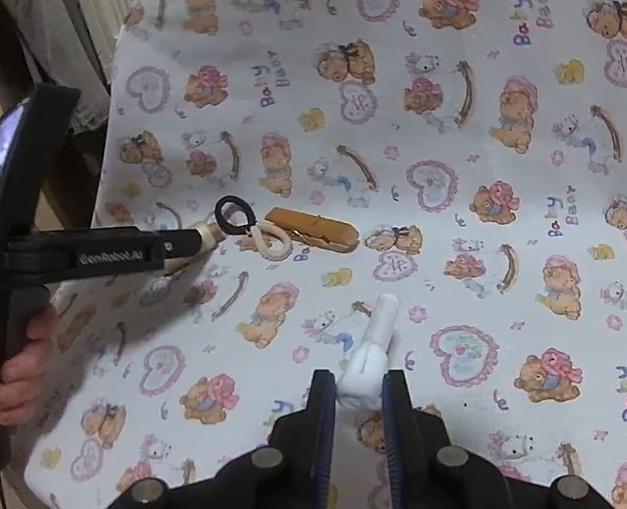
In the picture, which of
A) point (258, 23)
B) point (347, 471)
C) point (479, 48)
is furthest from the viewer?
point (258, 23)

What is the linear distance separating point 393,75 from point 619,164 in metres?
0.154

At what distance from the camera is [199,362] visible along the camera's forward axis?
8.24 inches

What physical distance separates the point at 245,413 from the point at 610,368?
177mm

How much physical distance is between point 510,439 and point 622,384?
0.063m

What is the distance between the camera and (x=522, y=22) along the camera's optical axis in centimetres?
16.8

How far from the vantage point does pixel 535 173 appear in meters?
0.219

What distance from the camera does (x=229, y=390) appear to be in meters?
0.190

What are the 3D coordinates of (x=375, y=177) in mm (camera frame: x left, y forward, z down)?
(-41, 261, -52)

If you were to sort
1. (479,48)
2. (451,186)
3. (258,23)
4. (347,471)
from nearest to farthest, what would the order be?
(347,471), (479,48), (258,23), (451,186)

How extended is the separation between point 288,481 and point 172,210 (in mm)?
291

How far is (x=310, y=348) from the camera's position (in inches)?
7.85

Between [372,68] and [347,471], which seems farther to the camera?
[372,68]

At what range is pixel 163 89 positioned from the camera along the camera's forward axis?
25.2cm

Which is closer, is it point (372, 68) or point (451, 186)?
point (372, 68)

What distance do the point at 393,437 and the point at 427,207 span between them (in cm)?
19.4

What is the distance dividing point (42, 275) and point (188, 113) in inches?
6.28

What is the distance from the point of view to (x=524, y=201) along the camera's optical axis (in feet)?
0.754

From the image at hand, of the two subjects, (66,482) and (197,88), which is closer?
(66,482)

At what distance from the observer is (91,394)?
8.24 inches

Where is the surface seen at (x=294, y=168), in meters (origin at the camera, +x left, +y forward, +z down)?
(0.014, 0.277, -0.061)

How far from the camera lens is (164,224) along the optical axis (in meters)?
0.333

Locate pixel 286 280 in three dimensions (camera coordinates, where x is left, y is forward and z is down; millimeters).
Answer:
(17, 245, 16)
